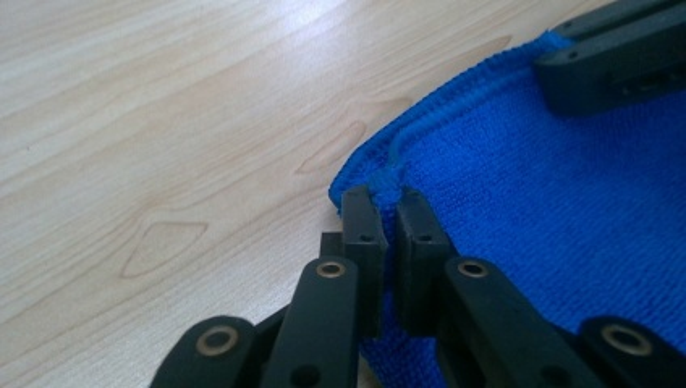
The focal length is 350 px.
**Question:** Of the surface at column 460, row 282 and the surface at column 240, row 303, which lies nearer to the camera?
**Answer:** the surface at column 460, row 282

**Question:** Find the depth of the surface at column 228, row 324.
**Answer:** 61 mm

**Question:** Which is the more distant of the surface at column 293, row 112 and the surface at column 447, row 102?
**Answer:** the surface at column 293, row 112

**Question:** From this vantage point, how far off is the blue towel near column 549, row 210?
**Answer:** 108 mm

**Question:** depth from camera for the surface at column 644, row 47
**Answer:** 90 mm

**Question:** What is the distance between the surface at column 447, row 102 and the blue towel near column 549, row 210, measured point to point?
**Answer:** 47 mm

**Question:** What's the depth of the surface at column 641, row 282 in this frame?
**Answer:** 96 mm

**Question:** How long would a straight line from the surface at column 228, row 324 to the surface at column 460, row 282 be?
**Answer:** 42 mm

